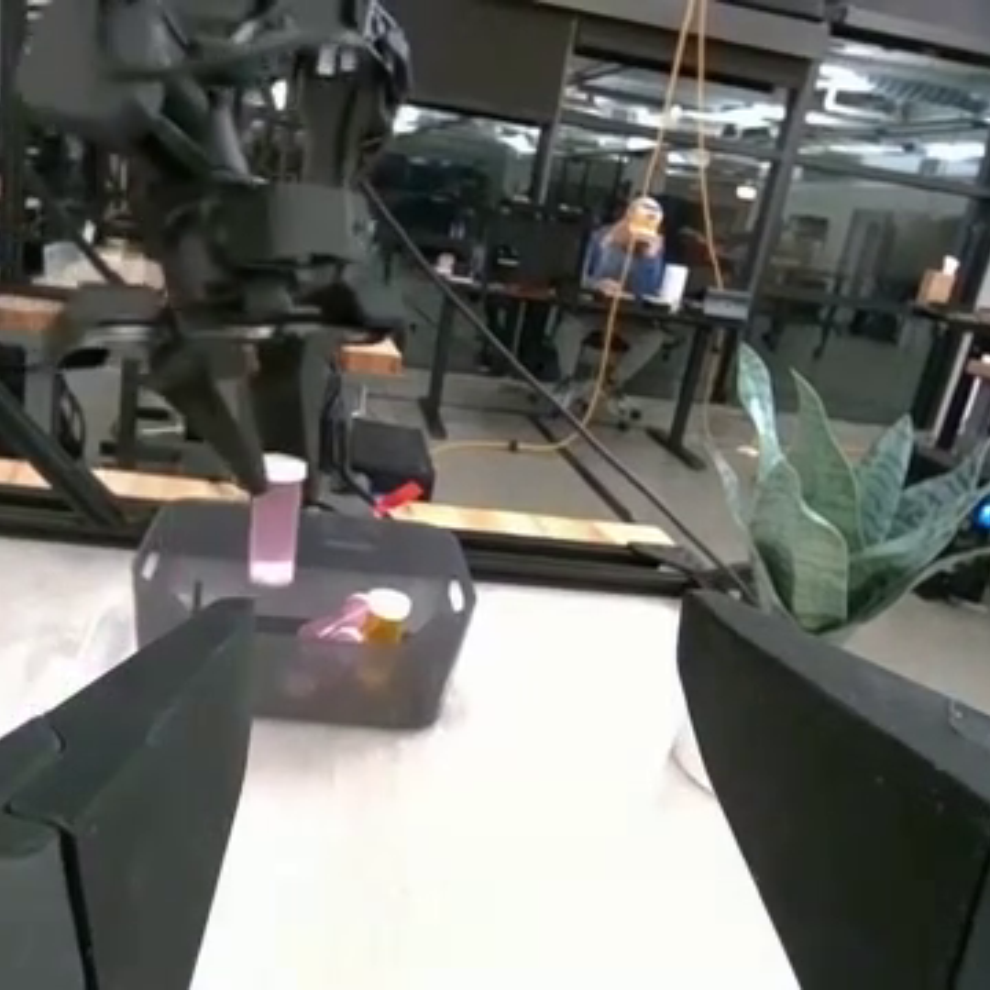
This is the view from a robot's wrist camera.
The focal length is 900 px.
<question>Is the white cap near column 287, row 471 less than 20 inches from the gripper's fingertips?</question>
<answer>yes</answer>
